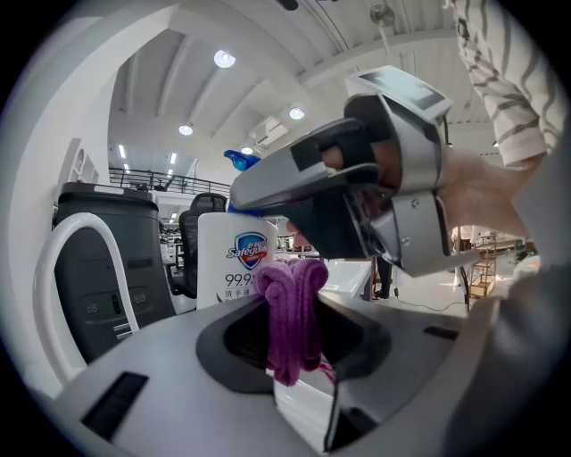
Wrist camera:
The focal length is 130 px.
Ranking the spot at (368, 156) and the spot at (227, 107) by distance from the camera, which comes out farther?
spot at (227, 107)
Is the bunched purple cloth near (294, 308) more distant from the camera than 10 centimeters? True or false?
False.
